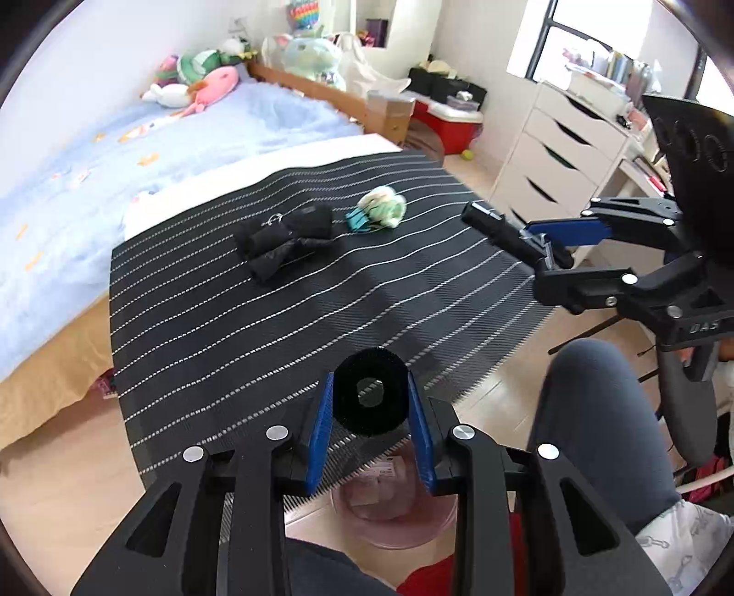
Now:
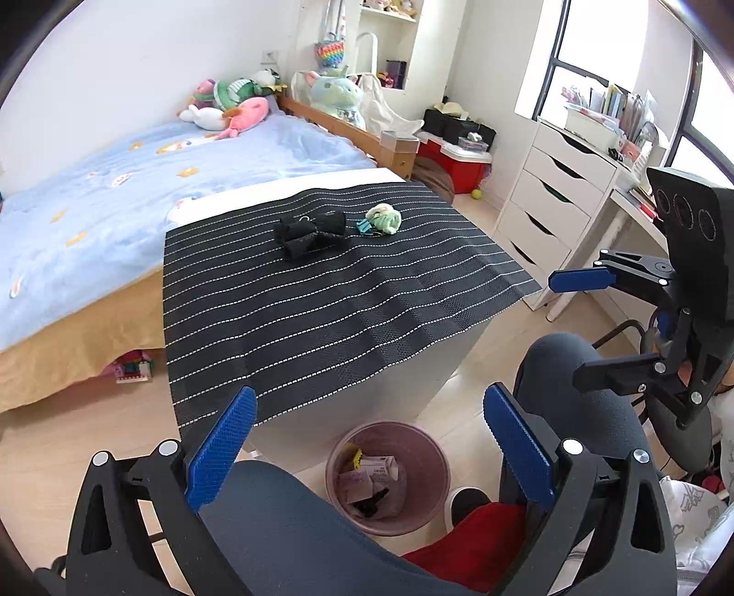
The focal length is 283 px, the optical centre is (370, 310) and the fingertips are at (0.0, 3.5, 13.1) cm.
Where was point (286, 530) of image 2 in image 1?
out of view
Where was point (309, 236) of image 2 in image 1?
[283, 247]
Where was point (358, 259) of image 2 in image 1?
[353, 272]
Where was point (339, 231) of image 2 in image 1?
[323, 235]
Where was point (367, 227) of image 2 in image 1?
[361, 220]
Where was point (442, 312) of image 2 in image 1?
[470, 343]
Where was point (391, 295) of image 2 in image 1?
[402, 326]
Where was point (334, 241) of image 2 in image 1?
[317, 248]
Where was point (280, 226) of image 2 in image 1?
[243, 238]
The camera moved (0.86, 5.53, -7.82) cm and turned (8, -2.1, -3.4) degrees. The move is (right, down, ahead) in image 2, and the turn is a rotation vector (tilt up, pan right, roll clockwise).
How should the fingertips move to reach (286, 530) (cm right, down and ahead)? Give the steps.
Match in image 1: out of view, so can't triangulate
Estimated depth: about 15.4 cm
Right of the camera: about -6.1 cm
Down from the camera: about 16.1 cm
From the fingertips = (right, down, depth) - fingertips = (-6.1, 16.1, 15.4) - (0.0, 3.5, 13.1) = (-6.1, 12.6, 2.3) cm
Would the fingertips close on that exact spot? no
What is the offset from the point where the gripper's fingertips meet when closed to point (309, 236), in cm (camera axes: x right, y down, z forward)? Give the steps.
Match in image 1: (283, 247)
Lens distortion: small
With the camera's turn undone = (283, 247) rotated by (-8, 2.1, 3.4) degrees = (299, 283)
Disparity in y = 283 - 236 = 47 px
Pixels from centre = 283 - 310 = -27 px
Depth = (focal length * move down - pixels from centre * move ahead) / disparity = (283 * 5.53 - (-27) * (-7.82)) / 47 = (1564.99 - 211.14) / 47 = 1353.85 / 47 = 28.8 cm
Right of the camera: about -6.4 cm
Down from the camera: about -7.9 cm
From the fingertips = (right, down, depth) - fingertips = (-6.4, -7.9, 28.8) - (0.0, 3.5, 13.1) = (-6.4, -11.4, 15.7) cm
Would the fingertips close on that exact spot? no
